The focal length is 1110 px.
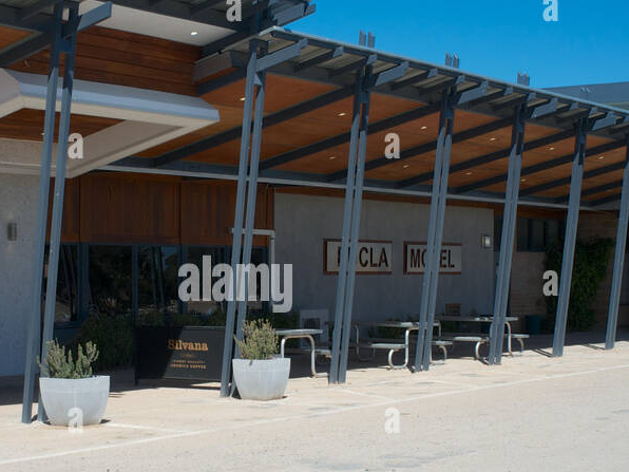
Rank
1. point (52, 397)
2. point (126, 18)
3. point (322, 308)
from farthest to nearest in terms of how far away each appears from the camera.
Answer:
point (322, 308) > point (126, 18) > point (52, 397)

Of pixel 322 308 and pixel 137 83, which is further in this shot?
pixel 322 308

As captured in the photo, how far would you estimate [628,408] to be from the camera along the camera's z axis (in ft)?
45.0

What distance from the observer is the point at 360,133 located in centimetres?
1689

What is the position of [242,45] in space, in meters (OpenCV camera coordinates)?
(-0.96, -2.48, 14.72)

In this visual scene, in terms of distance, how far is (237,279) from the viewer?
1503 centimetres

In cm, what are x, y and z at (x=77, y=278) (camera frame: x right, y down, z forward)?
(-405, 71, 1871)

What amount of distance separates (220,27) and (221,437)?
5.84 m

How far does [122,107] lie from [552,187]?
18078mm

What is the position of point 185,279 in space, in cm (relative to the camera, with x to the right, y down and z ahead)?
(-244, 81, 2075)

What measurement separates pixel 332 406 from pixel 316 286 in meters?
10.2

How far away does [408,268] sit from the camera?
2721cm

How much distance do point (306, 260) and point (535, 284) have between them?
1121 centimetres

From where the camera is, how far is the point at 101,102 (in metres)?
13.8

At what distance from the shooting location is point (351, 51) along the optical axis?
15.7 meters

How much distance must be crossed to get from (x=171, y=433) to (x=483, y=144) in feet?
43.5

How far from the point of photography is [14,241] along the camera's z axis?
17.5 m

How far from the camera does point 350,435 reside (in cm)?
1123

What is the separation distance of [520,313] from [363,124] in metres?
16.5

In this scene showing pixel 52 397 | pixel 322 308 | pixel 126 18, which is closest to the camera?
pixel 52 397

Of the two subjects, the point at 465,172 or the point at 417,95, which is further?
the point at 465,172

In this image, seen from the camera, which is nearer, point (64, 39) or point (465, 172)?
point (64, 39)

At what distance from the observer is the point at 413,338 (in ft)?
78.4
